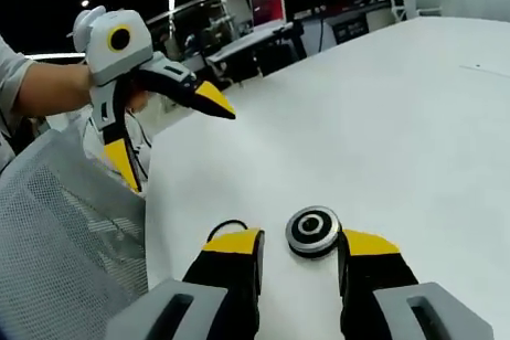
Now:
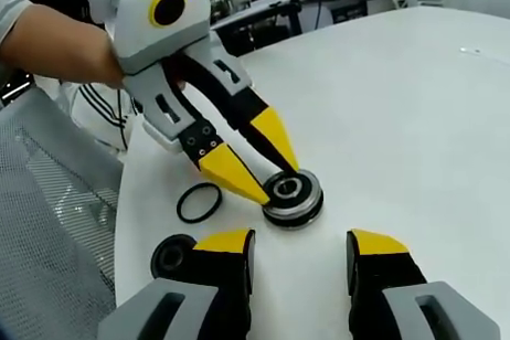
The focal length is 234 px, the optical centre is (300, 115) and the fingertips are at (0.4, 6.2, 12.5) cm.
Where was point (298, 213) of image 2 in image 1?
[319, 247]
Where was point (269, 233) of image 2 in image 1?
[293, 262]
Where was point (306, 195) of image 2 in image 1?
[326, 232]
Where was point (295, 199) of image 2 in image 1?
[317, 235]
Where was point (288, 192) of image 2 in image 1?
[311, 229]
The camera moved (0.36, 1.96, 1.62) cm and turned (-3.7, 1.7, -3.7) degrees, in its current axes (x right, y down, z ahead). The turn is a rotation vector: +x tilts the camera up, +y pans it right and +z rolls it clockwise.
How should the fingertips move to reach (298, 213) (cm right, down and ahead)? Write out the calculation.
Match in image 1: (319, 247)
Lens distortion: too large to triangulate
Estimated depth ≈ 13.3 cm
Right of the camera ≈ -0.1 cm
Down from the camera ≈ 5.9 cm
From the fingertips = (right, down, depth) - fingertips = (-0.1, 5.9, 13.3) - (0.4, 6.2, 12.5) = (-0.5, -0.3, 0.8) cm
Between the fingers? maybe
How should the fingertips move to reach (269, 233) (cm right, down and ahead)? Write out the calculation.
Match in image 1: (293, 262)
Lens distortion: too large to triangulate
Estimated depth ≈ 14.0 cm
Right of the camera ≈ -2.0 cm
Down from the camera ≈ 7.8 cm
From the fingertips = (right, down, depth) - fingertips = (-2.0, 7.8, 14.0) - (0.4, 6.2, 12.5) = (-2.4, 1.6, 1.5) cm
Between the fingers? maybe
